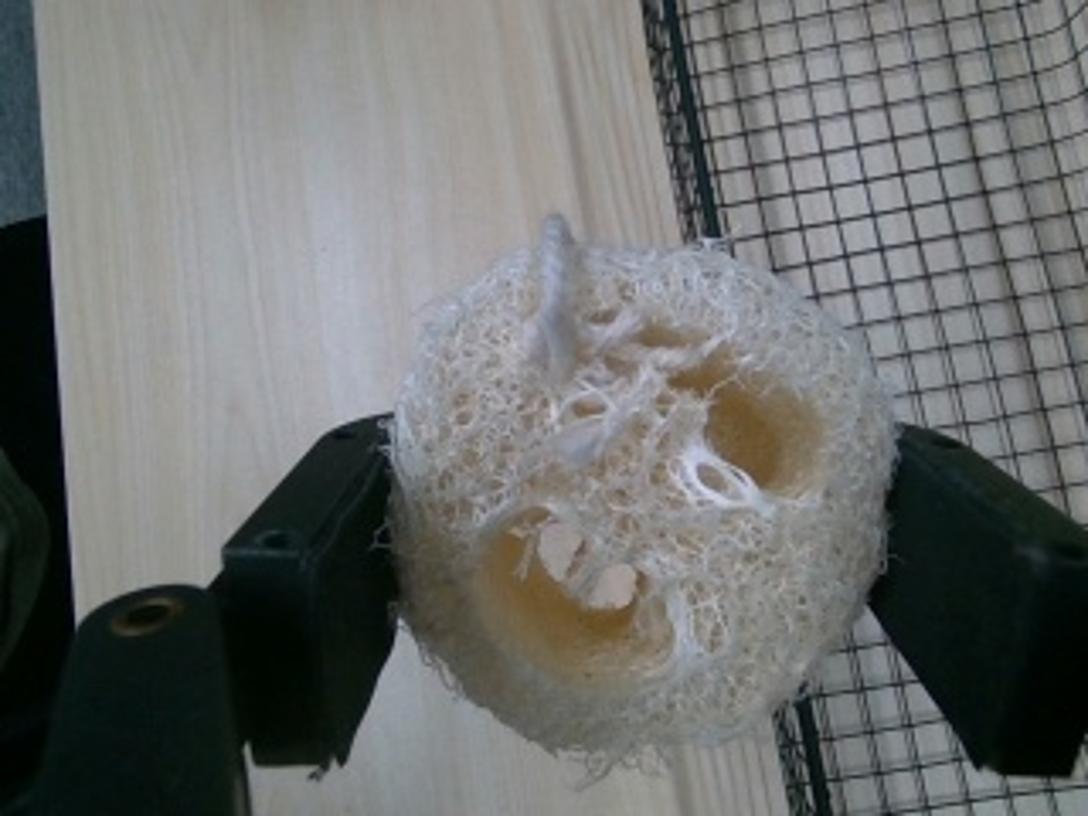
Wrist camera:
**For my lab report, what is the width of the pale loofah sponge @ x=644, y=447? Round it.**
roughly 5 centimeters

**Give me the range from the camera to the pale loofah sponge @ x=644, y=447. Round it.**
roughly 7 centimeters

